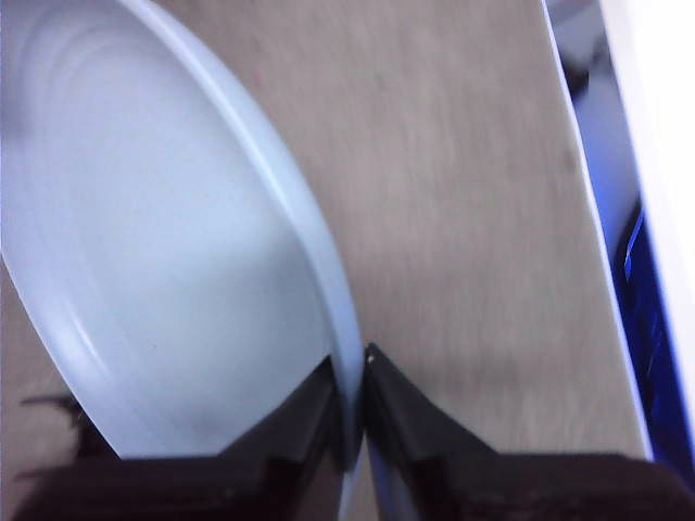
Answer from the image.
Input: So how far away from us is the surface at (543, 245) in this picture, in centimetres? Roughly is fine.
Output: 33 cm
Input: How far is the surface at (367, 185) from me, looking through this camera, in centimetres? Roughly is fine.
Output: 39 cm
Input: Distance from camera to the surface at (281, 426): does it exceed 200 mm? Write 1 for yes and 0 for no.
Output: 0
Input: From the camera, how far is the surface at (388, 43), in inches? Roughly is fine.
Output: 16 in
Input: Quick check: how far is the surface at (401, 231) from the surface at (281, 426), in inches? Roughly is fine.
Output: 12 in
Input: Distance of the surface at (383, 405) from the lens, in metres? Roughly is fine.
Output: 0.10 m
